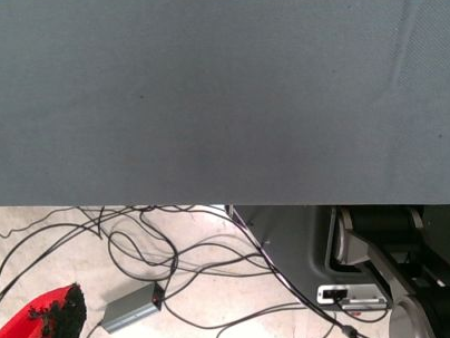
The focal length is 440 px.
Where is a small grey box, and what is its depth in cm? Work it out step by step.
Location: (144, 301)
Edge pixels: (101, 322), (164, 292)
Size in the image = √((164 - 101)² + (322 - 292)²) = 70 px
True size ≈ 24.1 cm
Distance from the camera = focal length × true size / size in the image = 440 × 24.1 / 70 = 151.5 cm
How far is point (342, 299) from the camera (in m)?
1.062
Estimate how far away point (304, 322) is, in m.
1.585
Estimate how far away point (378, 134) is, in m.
0.234
